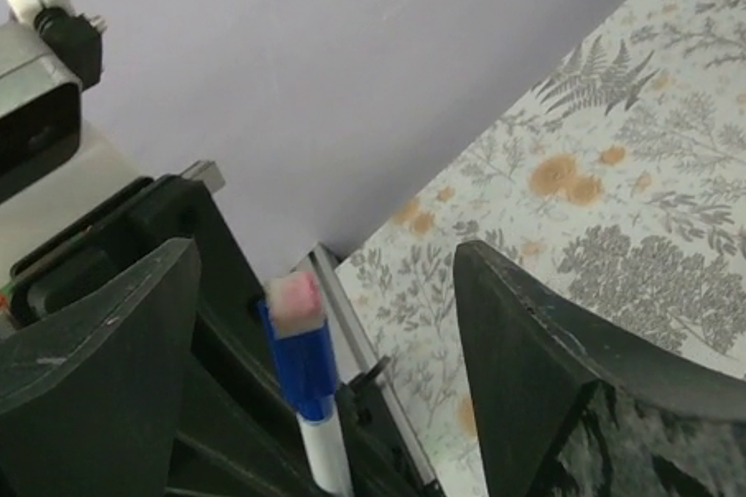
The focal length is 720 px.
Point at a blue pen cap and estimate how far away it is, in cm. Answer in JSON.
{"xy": [305, 364], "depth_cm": 14.5}
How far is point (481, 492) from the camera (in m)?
0.49
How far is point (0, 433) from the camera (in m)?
0.06
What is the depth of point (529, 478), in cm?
9.3
